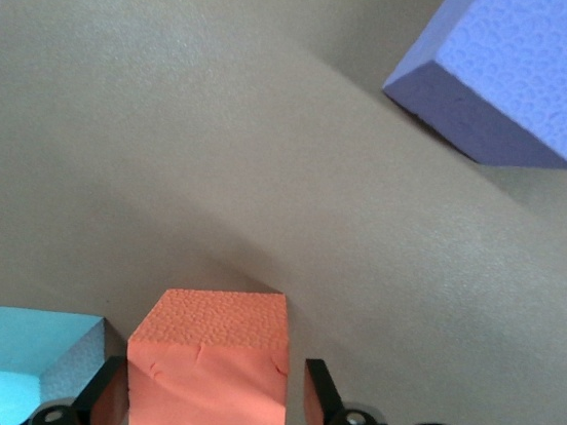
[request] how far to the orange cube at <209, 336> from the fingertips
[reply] 2.7 centimeters.
